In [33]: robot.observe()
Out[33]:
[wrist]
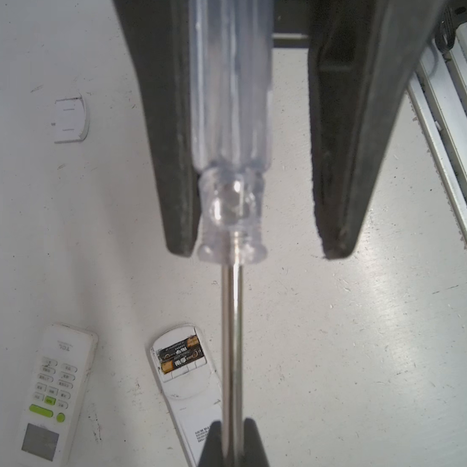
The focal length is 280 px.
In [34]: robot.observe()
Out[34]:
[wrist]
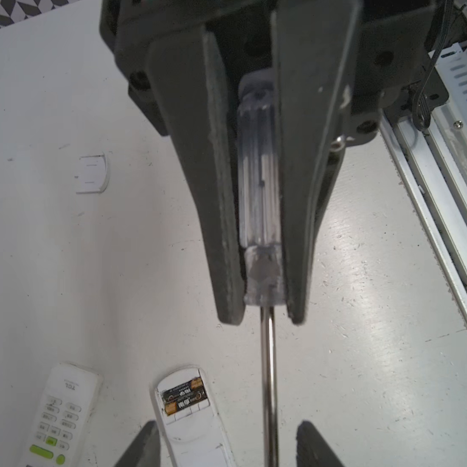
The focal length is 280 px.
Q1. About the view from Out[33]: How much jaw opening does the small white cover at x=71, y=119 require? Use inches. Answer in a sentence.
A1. The width of the small white cover at x=71, y=119 is 1.7 inches.

